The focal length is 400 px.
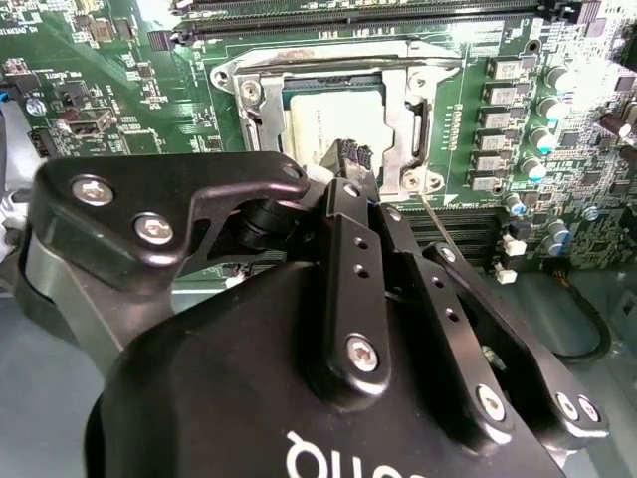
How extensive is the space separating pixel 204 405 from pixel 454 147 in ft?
0.546

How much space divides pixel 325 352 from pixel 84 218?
4.7 centimetres

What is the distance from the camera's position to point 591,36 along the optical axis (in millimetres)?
154

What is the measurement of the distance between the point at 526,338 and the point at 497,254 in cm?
11.3

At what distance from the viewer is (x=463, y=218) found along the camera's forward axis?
0.207 meters

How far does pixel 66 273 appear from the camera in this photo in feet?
0.233

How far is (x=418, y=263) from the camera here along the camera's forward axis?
105mm

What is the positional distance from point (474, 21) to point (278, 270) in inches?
5.13

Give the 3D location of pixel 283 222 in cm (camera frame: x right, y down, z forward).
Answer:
(-1.0, -0.4, 11.5)

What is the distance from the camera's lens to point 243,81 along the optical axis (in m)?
0.165

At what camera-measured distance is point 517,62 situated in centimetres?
15.4

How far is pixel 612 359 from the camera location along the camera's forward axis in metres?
0.186

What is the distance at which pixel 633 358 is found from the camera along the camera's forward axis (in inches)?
7.21

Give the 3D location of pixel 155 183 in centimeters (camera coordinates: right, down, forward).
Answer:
(-3.4, -1.1, 8.4)

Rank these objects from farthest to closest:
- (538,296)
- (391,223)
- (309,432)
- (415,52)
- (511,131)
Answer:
(538,296) → (511,131) → (415,52) → (391,223) → (309,432)

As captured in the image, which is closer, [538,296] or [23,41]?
[23,41]

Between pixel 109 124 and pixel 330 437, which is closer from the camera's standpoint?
pixel 330 437

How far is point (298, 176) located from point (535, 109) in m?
0.122

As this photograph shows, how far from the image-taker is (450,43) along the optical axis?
0.157 metres

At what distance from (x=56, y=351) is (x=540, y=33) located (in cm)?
27.9

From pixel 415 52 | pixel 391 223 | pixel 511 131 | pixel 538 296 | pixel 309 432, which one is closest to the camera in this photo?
pixel 309 432

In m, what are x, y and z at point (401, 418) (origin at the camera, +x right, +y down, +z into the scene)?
(0.015, 0.032, 0.069)

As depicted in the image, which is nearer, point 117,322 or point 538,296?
point 117,322
